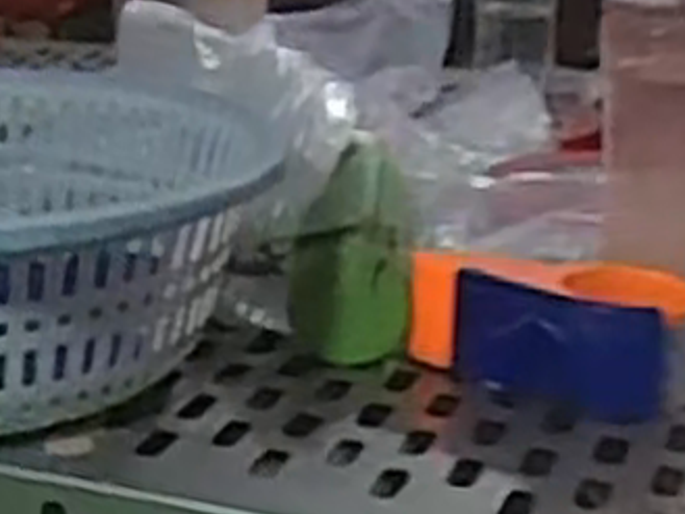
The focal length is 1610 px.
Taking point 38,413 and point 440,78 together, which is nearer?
point 38,413

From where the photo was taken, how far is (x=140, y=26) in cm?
113.5

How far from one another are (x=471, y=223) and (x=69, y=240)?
374mm

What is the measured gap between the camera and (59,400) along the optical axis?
80.9 cm

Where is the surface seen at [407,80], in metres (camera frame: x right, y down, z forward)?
(0.050, -0.138, 1.256)

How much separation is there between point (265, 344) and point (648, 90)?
265 millimetres

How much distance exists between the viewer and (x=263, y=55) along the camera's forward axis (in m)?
1.082

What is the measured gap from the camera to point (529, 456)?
821 millimetres

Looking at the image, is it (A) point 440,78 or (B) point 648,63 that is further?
(A) point 440,78

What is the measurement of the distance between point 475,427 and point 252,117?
0.808ft

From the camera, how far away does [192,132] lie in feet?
3.268

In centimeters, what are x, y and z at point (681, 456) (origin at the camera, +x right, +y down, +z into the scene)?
(16.7, 9.8, 82.4)

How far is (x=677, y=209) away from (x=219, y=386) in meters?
0.333

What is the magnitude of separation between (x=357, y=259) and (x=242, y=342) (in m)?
0.092

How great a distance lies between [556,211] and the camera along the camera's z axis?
103.5cm

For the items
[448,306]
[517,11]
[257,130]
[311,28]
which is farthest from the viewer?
[517,11]

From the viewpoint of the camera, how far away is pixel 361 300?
0.931 meters

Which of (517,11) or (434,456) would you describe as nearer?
(434,456)

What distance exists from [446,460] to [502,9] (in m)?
0.793

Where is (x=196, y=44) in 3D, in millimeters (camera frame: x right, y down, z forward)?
(-101, -148, 1114)

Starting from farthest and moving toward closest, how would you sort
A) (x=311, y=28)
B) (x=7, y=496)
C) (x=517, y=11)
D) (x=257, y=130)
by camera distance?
1. (x=517, y=11)
2. (x=311, y=28)
3. (x=257, y=130)
4. (x=7, y=496)

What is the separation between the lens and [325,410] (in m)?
0.869

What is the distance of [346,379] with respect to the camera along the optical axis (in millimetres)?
913
